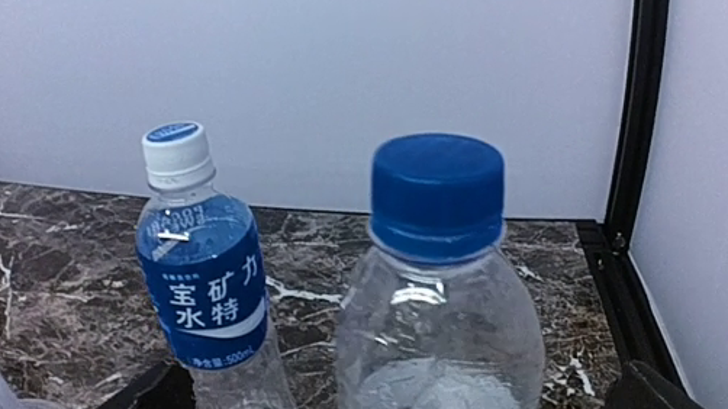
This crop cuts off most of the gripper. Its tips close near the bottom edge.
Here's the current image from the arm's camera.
How far is it from the fingertips to the white cap at (177, 158) (cm)? Just the number. 14.8
Sideways and up-down adjustment to point the claw at the blue cap at (438, 183) (cm)? Just the number. Count right and down as positive. [0.7, -3.8]
Robot, is the bottle at (200, 258) under 6.3 cm from your finger tips? (Y/N) N
Give me the range from the camera to the blue cap at (438, 183). Measure in cm. Just the number. 9.8
